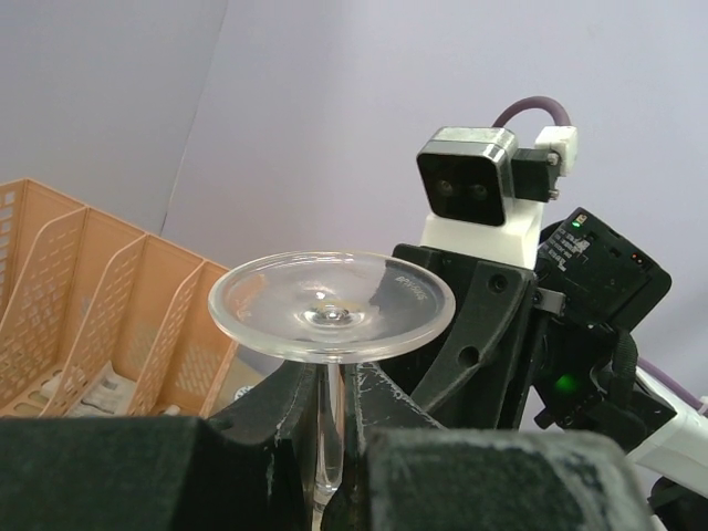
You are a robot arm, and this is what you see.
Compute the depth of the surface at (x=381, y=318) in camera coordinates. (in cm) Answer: approx. 11.8 cm
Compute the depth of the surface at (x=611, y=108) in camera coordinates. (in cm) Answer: approx. 58.7 cm
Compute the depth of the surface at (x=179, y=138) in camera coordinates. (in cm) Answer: approx. 78.1 cm
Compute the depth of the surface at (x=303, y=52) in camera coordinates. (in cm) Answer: approx. 69.2 cm
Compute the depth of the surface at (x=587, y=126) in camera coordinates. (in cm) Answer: approx. 60.1 cm
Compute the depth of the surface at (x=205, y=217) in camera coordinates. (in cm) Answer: approx. 83.4 cm
